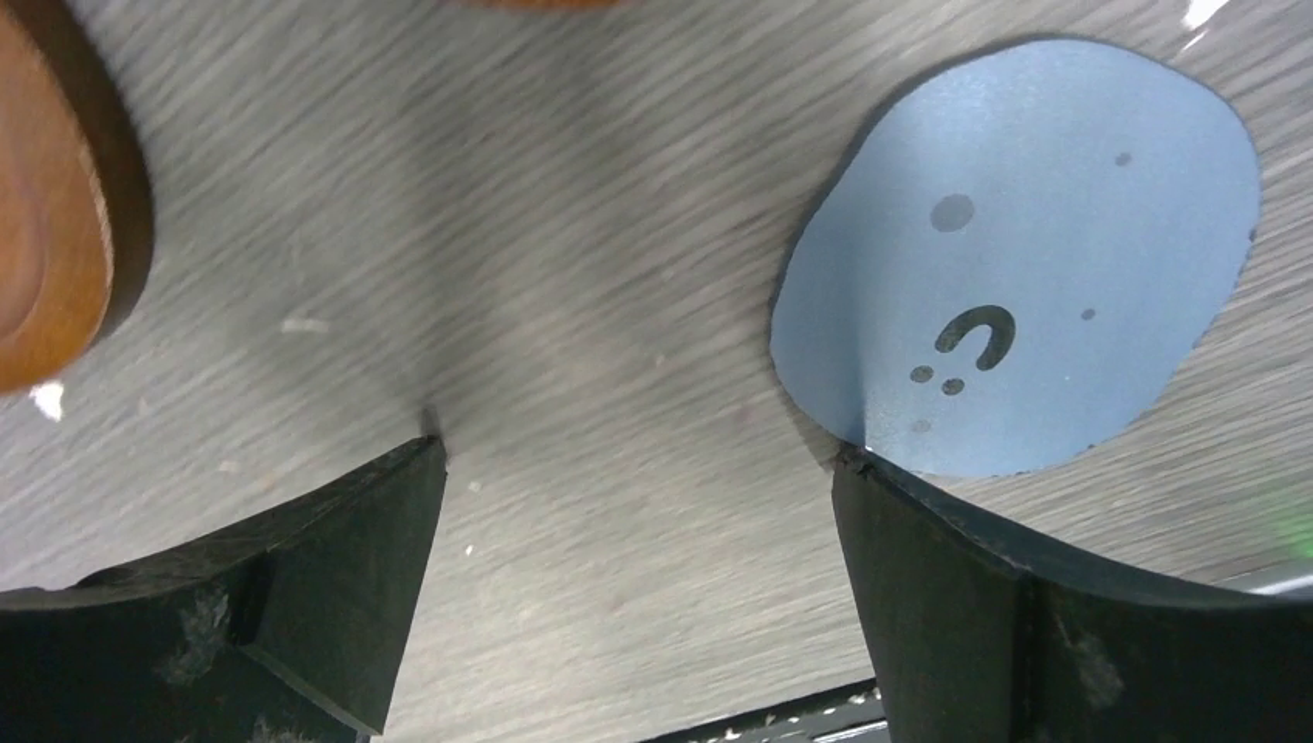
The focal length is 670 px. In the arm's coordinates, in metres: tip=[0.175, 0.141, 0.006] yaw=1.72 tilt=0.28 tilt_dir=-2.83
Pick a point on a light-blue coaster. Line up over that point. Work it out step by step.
Light-blue coaster: at (1014, 267)
Where the gripper would land: (635, 456)
Gap right in the picture ≈ 0.069 m
Gap up in the picture ≈ 0.048 m
Picture right, in the arm's axes = (cos(yaw), sin(yaw)) = (cos(1.72), sin(1.72)) = (-0.149, 0.989)
Picture up, in the arm's axes = (-sin(yaw), cos(yaw)) = (-0.989, -0.149)
Move = gap right × picture right + gap up × picture up = 0.069 × (-0.149, 0.989) + 0.048 × (-0.989, -0.149) = (-0.058, 0.061) m
Target = tip + move = (0.175, 0.141) + (-0.058, 0.061) = (0.117, 0.202) m
Length of the move = √((-0.058)² + 0.061²) = 0.084 m
Lined up already (within 0.02 m)? 0.084 ≥ 0.02, so no
